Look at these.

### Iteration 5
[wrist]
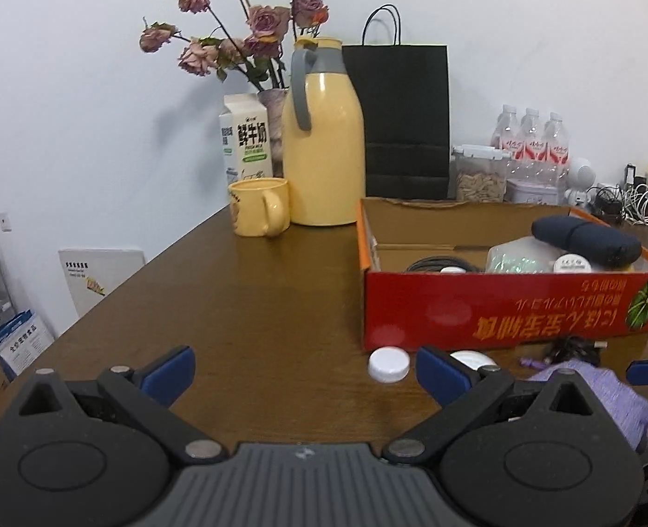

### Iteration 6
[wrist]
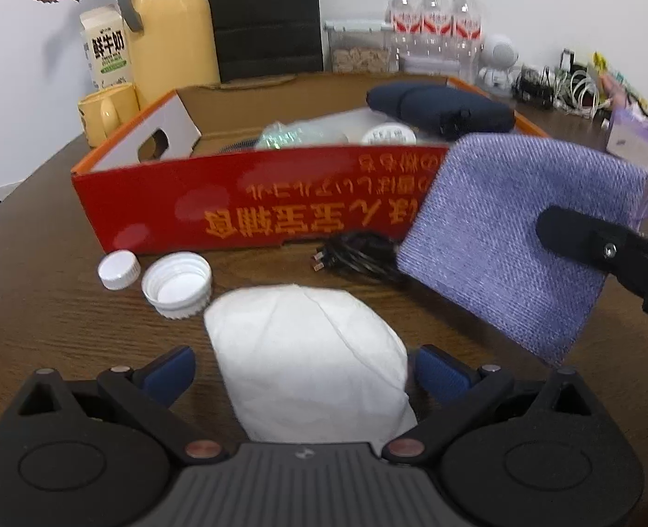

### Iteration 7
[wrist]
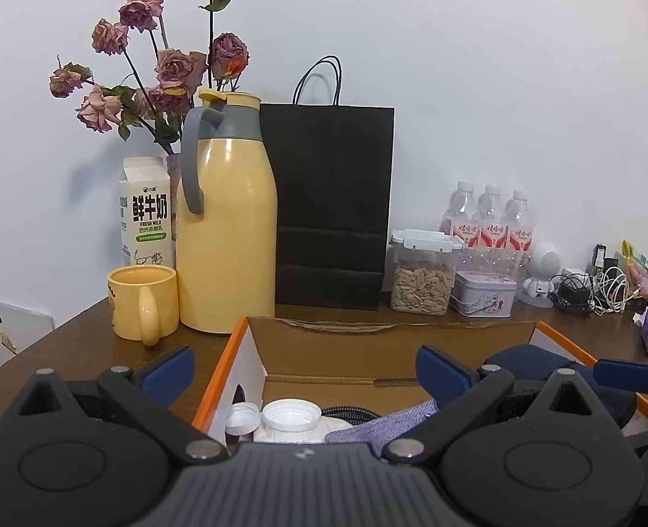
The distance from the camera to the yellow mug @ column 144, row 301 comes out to 0.352 m.
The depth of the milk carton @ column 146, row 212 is 0.485 m.
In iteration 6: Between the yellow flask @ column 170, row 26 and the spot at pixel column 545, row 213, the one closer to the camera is the spot at pixel column 545, row 213.
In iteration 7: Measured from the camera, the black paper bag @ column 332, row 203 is 0.546 m away.
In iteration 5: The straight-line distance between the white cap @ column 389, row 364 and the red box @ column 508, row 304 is 0.101 m.
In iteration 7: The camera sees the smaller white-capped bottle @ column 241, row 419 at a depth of 0.223 m.
